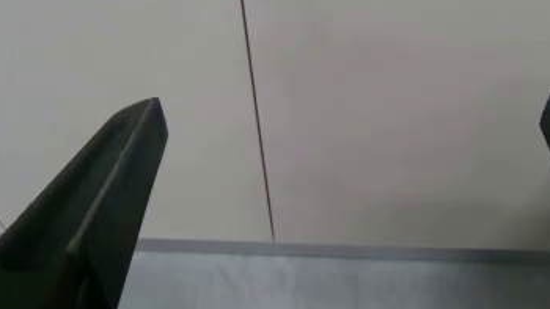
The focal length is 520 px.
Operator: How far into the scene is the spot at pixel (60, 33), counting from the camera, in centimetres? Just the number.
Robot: 46.3
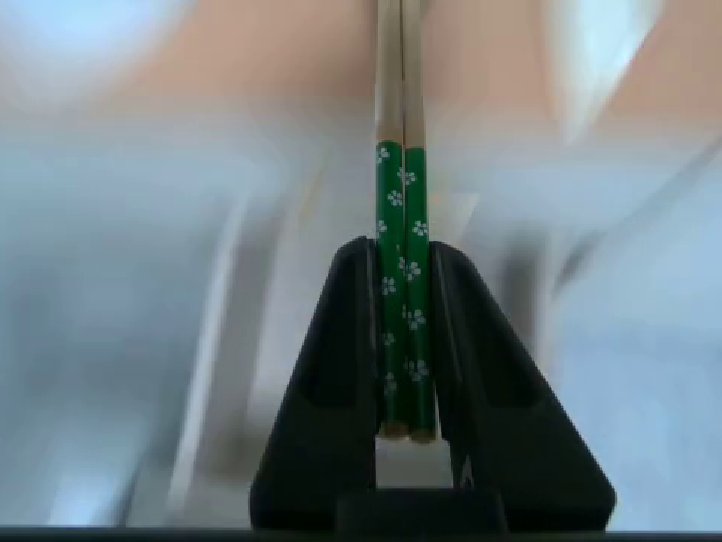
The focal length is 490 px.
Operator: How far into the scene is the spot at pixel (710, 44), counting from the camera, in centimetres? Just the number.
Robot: 21.2
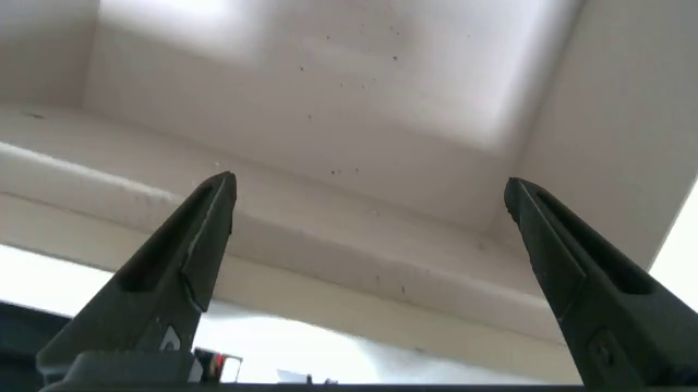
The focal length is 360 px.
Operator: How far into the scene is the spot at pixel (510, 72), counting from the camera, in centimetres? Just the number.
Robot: 24.6
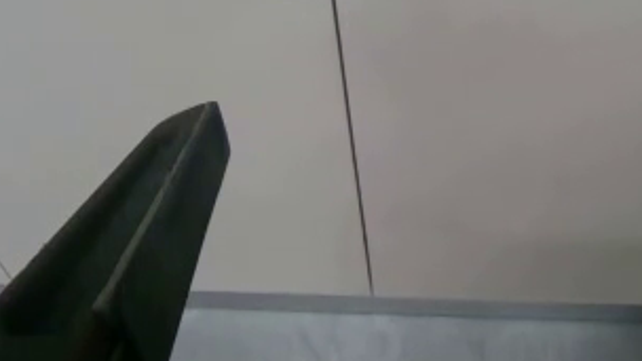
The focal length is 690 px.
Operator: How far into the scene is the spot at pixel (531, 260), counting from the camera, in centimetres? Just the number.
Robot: 57.3
